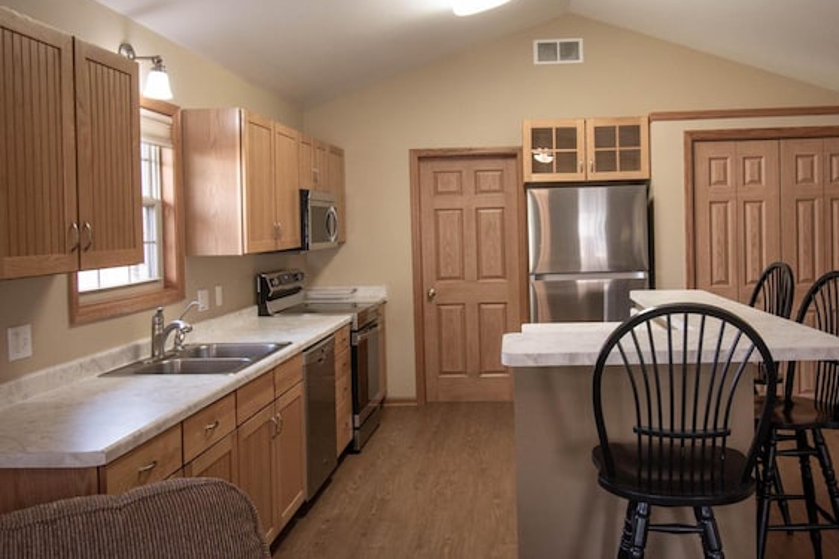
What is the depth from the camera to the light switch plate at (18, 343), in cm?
240.6
